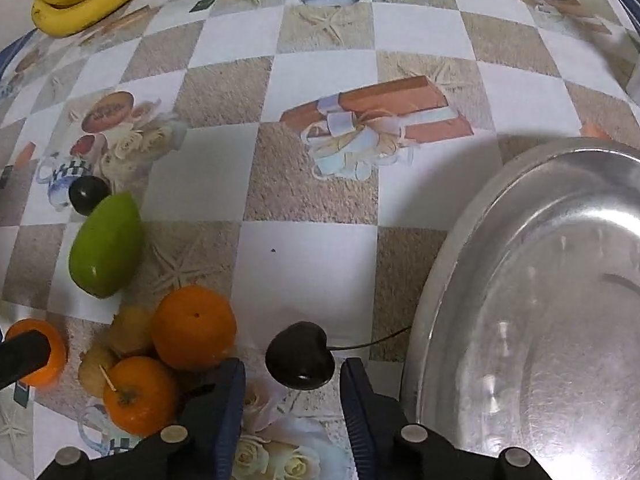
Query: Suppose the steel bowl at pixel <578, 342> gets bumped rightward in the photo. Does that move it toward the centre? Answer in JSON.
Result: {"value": "no"}
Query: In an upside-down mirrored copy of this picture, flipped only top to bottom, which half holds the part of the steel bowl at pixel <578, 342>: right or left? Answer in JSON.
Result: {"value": "right"}
